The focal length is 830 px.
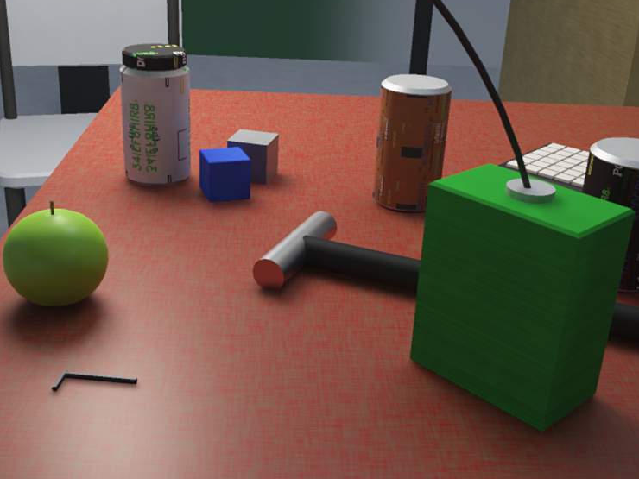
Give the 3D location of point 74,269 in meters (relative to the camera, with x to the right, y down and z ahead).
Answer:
(-0.169, 0.021, 0.570)

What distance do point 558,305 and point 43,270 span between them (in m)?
0.337

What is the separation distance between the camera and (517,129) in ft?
3.572

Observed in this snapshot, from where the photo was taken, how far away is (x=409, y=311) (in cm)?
62.1

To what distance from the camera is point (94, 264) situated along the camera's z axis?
0.582 meters

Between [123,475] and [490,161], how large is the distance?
638mm

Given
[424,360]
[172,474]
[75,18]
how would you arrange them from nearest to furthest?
[172,474] → [424,360] → [75,18]

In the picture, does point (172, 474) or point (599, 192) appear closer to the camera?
point (172, 474)

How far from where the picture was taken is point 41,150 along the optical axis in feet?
5.630

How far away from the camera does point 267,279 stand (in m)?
0.637

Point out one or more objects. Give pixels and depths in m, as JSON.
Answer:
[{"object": "can", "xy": [410, 141], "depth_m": 0.767}, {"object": "cube", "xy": [224, 174], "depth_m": 0.794}, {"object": "jar", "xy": [155, 114], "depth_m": 0.795}, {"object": "hex key", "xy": [92, 378], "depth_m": 0.517}]

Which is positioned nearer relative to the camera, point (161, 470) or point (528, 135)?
point (161, 470)

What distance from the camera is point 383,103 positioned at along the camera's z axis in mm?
774

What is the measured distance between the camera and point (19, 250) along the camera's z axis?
566mm

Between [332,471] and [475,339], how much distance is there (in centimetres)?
12.4

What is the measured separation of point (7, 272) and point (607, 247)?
395 millimetres

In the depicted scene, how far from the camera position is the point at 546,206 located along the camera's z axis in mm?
475

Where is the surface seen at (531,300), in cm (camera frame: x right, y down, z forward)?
(12.1, 3.5, 47.2)
